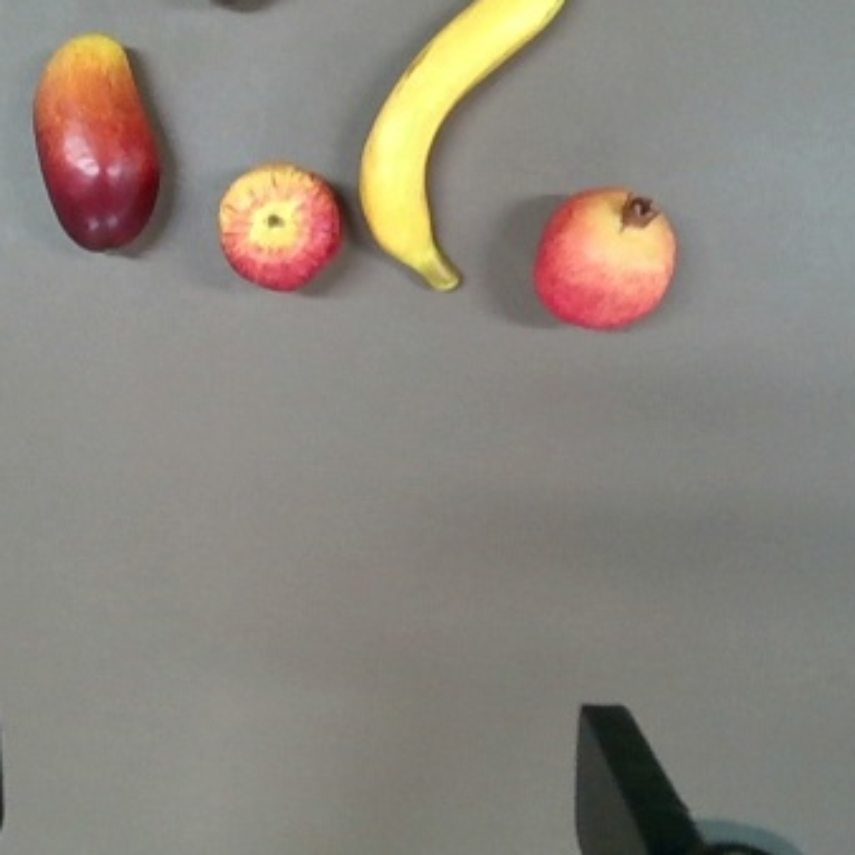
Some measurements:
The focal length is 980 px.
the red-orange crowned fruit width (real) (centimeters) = 7
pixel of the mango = <99, 142>
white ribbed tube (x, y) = No white ribbed tube visible
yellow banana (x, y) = <431, 117>
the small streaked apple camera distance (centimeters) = 54
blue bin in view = NO
